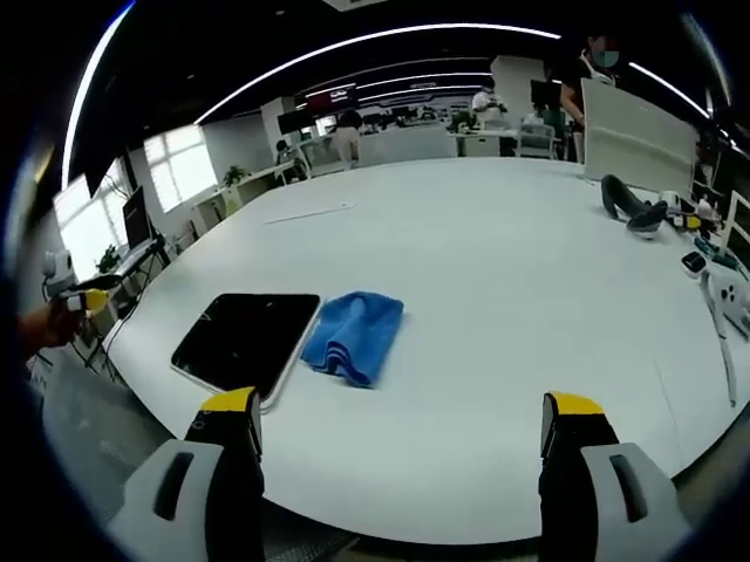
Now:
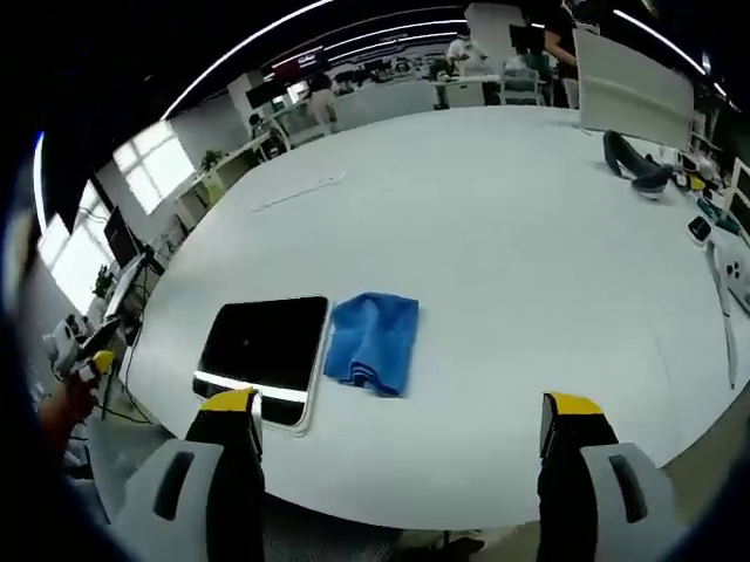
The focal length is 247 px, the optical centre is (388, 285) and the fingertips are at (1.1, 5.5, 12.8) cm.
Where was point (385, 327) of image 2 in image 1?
[368, 322]
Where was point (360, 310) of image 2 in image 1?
[347, 307]
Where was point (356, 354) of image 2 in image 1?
[334, 335]
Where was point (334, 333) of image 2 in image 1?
[319, 325]
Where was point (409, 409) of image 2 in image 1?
[381, 400]
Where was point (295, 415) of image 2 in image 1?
[264, 392]
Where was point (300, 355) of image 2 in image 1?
[282, 342]
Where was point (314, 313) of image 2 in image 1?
[305, 308]
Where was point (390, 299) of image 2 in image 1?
[377, 297]
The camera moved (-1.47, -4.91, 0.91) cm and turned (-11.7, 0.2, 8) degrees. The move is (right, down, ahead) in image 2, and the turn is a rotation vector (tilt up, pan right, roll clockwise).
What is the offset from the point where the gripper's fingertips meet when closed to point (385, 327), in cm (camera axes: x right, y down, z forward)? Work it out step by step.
Same point in image 1: (368, 322)
Lens distortion: small
Without the rotation = (368, 322) rotated by (11.7, -0.2, -8) degrees = (369, 274)
Parallax in y = 274 - 327 = -53 px
Pixels from centre = 274 - 285 = -11 px
Depth = (focal length · move down - pixels from centre · move ahead) / parallax = (247 · (-4.91) - (-11) · 0.91) / (-53) = (-1212.77 - (-10.01)) / (-53) = -1202.76 / (-53) = 22.7 cm
Right of the camera = (x - centre x) · depth / focal length = (385 - 388) · 22.7 / 247 = -0.3 cm
Down from the camera = (y - centre y) · depth / focal length = (327 - 285) · 22.7 / 247 = 3.9 cm
From the fingertips = (right, down, depth) - fingertips = (-0.3, 3.9, 22.7) - (1.1, 5.5, 12.8) = (-1.4, -1.6, 9.9) cm
If I closed now, would that point be between the fingertips? no
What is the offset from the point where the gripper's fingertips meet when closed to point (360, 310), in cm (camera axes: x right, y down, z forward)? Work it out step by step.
Same point in image 1: (347, 307)
Lens distortion: small
Without the rotation = (347, 307) rotated by (11.7, -0.2, -8) degrees = (346, 262)
Parallax in y = 262 - 310 = -48 px
Pixels from centre = 262 - 285 = -23 px
Depth = (focal length · move down - pixels from centre · move ahead) / parallax = (247 · (-4.91) - (-23) · 0.91) / (-48) = (-1212.77 - (-20.93)) / (-48) = -1191.84 / (-48) = 24.8 cm
Right of the camera = (x - centre x) · depth / focal length = (360 - 388) · 24.8 / 247 = -2.8 cm
Down from the camera = (y - centre y) · depth / focal length = (310 - 285) · 24.8 / 247 = 2.5 cm
From the fingertips = (right, down, depth) - fingertips = (-2.8, 2.5, 24.8) - (1.1, 5.5, 12.8) = (-3.9, -3.0, 12.0) cm
If I closed now, would that point be between the fingertips? no
